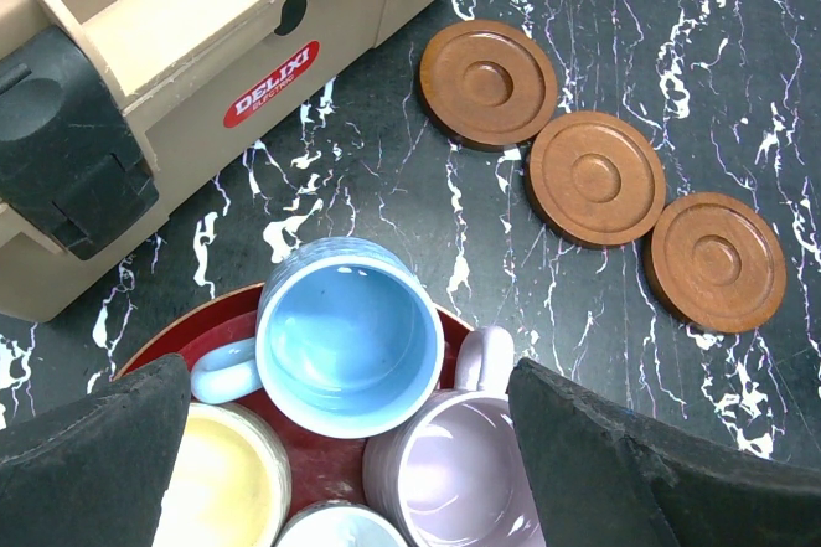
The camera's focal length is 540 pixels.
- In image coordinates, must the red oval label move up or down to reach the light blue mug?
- down
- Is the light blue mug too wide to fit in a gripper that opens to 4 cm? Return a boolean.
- true
